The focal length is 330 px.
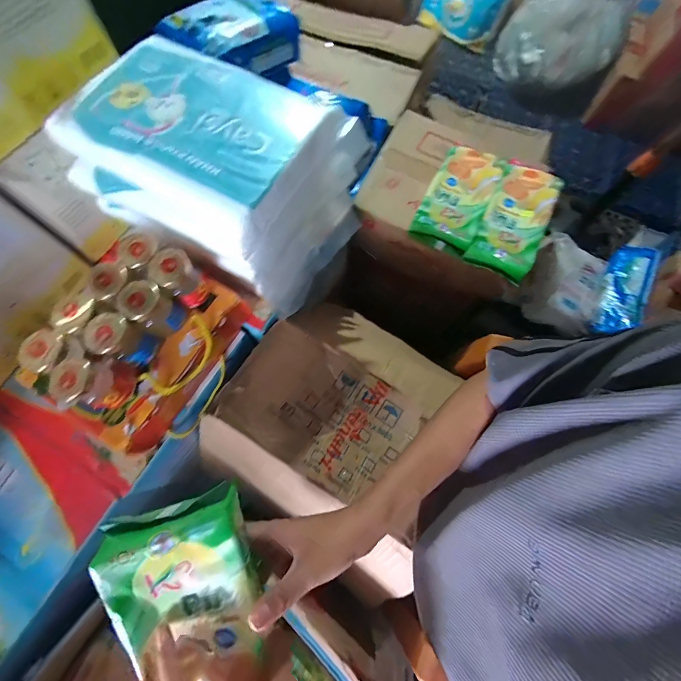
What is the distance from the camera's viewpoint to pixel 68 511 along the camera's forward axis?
0.524m

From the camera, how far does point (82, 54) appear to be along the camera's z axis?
1.308ft

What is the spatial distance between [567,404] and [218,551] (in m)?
0.308

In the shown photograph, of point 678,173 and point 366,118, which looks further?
point 678,173

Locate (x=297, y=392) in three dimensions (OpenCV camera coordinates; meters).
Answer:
(-0.065, 0.080, 0.500)

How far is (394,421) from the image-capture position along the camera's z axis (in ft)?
1.682

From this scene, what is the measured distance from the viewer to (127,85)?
1.285 ft

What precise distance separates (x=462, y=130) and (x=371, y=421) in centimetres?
100.8

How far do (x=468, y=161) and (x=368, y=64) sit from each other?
1.267 feet

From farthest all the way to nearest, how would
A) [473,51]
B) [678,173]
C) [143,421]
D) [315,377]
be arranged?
[473,51] > [678,173] > [315,377] > [143,421]

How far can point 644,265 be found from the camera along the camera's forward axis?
2.096 feet

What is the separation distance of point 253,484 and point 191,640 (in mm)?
238

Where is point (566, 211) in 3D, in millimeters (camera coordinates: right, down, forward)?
(844, -482, 1214)

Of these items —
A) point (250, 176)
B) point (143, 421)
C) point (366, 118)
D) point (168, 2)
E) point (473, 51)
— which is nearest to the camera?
point (250, 176)

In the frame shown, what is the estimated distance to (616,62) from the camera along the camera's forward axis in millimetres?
1399

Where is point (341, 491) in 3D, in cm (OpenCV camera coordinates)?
(0.1, 21.1, 45.5)

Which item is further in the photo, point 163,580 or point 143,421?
point 143,421

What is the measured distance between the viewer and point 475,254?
1.885 ft

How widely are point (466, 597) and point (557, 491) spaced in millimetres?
146

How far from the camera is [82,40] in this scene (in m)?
0.393

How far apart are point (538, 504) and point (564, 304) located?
57.9 cm

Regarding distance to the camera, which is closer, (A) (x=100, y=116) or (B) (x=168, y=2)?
(A) (x=100, y=116)

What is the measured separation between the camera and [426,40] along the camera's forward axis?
30.75 inches
